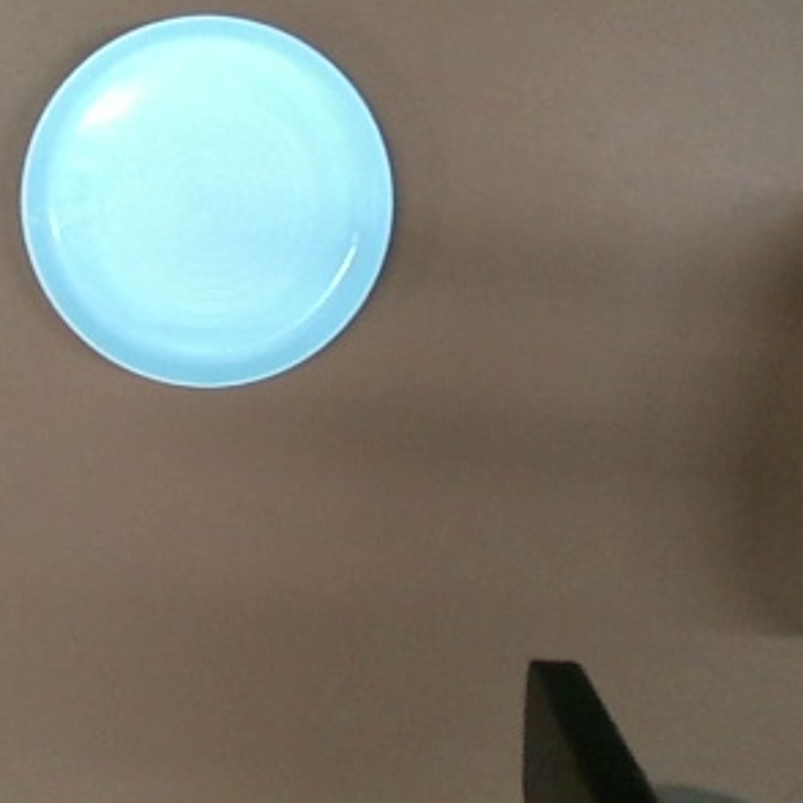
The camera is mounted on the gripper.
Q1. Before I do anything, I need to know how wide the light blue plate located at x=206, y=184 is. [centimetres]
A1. 18.5 centimetres, roughly.

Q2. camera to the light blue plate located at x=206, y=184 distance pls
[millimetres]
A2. 541 millimetres, roughly.

